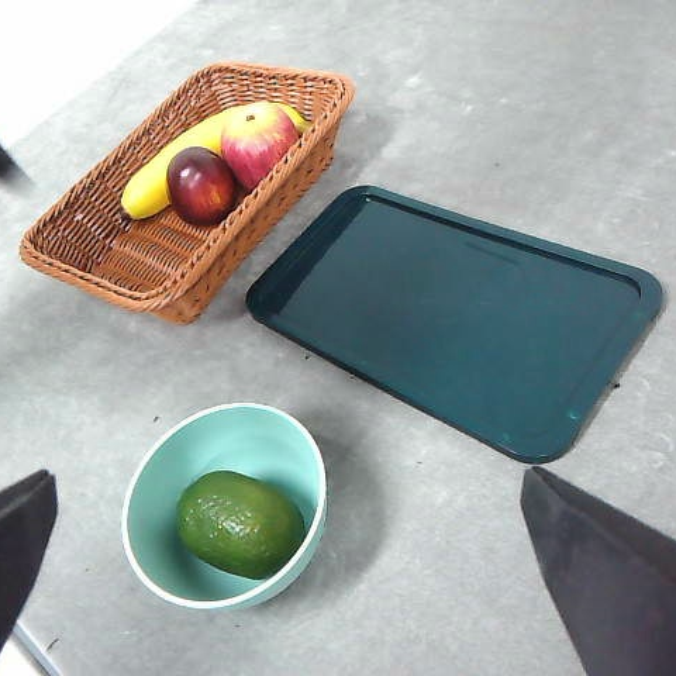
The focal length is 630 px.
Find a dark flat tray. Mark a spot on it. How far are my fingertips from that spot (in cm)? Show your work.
Where the fingertips would meet: at (293, 488), depth: about 12.3 cm
Dark flat tray: at (462, 316), depth: about 44.7 cm
Ahead = object depth - fingertip depth = 44.7 - 12.3 = 32.4 cm
Right of the fingertips: about 12.1 cm
Down from the fingertips: about -4.4 cm
Distance = sqrt(ahead^2 + right^2 + down^2) = sqrt(32.4^2 + 12.1^2 + (-4.4)^2) = 34.9 cm
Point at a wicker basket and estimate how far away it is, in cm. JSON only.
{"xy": [144, 268], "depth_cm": 56.5}
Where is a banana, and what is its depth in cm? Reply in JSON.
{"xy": [162, 164], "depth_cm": 57.9}
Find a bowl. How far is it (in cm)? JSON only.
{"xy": [149, 544], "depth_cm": 35.7}
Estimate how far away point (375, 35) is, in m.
0.717
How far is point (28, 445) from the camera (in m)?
0.490
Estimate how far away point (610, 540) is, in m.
0.093
